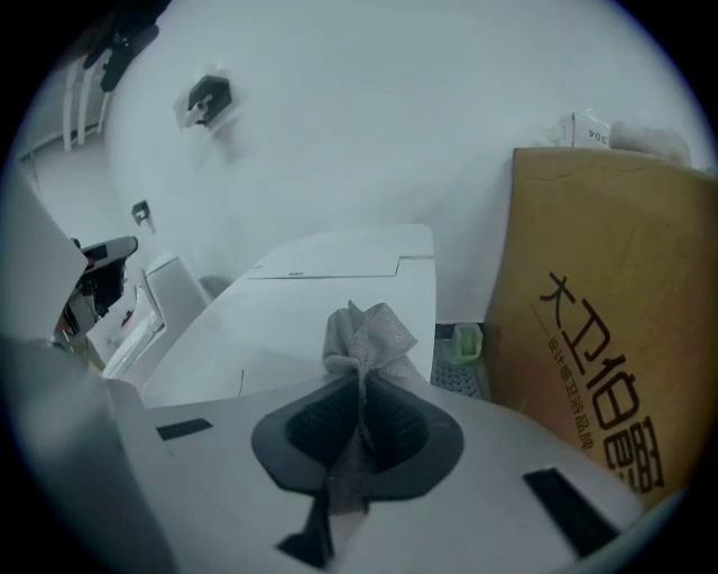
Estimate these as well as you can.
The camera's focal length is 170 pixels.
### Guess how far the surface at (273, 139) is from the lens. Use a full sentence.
The distance from the camera to the surface at (273, 139) is 37.0 cm.

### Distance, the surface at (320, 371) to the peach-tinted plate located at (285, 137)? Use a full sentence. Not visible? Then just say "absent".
absent

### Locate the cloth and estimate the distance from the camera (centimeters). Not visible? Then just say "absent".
(365, 333), 12.5 cm

